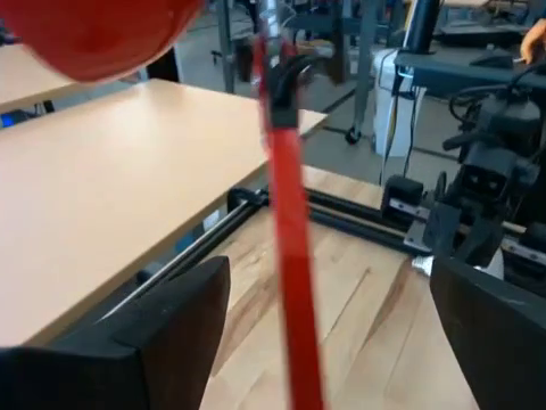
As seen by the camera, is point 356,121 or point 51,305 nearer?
point 51,305

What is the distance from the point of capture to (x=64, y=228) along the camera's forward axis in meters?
0.695

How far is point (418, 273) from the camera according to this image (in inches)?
22.71

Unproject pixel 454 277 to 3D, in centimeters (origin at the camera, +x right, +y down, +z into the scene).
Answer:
(4.5, 1.8, 8.8)

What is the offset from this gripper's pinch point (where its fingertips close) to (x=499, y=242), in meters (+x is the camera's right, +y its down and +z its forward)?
(0.209, 0.017, 0.242)

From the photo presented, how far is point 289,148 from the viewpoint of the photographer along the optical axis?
107mm

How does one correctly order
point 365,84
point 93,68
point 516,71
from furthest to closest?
1. point 365,84
2. point 516,71
3. point 93,68

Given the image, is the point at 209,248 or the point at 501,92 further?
the point at 209,248

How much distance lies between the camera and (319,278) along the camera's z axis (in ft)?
1.896

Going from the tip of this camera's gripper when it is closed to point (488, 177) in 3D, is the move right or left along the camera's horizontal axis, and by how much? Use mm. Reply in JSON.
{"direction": "right", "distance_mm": 195}

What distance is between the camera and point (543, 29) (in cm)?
70.3

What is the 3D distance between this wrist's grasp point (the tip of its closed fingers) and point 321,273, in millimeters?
489

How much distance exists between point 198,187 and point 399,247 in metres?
0.432

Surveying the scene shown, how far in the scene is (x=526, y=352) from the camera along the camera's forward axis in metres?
0.065

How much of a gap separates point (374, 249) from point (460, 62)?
0.473m

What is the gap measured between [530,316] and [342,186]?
0.735 meters

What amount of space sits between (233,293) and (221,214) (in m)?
0.237

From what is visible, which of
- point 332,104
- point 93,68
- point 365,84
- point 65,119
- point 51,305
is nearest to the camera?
point 93,68

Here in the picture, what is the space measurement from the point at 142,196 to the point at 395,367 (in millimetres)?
578

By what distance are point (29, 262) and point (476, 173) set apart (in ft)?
2.193

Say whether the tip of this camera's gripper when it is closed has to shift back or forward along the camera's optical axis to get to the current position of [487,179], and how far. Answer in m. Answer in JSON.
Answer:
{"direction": "forward", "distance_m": 0.242}

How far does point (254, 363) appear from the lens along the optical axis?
462 millimetres

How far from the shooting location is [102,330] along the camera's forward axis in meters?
0.063

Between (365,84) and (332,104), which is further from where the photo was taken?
(332,104)

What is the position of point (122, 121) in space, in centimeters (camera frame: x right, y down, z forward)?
(-44.2, -24.7, 111.9)

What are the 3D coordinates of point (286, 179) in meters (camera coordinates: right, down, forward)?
(0.004, -0.007, 0.105)

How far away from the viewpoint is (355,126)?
2.720 meters
